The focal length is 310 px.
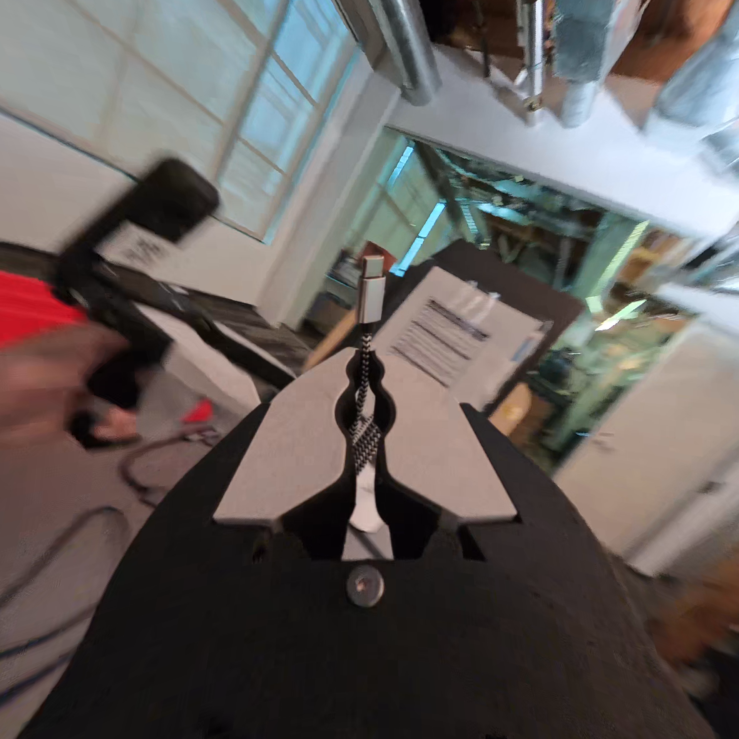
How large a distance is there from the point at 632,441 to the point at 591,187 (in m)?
2.532

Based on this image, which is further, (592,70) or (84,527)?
(592,70)

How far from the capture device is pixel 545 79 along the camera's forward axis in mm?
2468

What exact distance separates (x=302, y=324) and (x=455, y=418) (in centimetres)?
444.7

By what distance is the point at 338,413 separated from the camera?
0.308ft

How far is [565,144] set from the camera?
2.384m

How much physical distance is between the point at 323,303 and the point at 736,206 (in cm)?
354.3

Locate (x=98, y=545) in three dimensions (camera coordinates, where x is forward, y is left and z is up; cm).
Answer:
(29.8, 26.0, -16.9)

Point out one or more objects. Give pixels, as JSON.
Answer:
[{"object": "cable", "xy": [361, 400]}]

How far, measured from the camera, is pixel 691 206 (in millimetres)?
2041

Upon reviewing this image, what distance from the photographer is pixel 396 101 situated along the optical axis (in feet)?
10.092

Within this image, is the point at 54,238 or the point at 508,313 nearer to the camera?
the point at 508,313

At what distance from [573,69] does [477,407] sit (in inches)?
103.78

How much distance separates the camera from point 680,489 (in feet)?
9.998

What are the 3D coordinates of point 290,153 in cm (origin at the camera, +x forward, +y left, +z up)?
(306.2, 78.5, 213.1)

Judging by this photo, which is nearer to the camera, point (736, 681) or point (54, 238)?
point (736, 681)

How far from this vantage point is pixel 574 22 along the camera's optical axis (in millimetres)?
1677

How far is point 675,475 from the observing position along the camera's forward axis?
3.065 metres
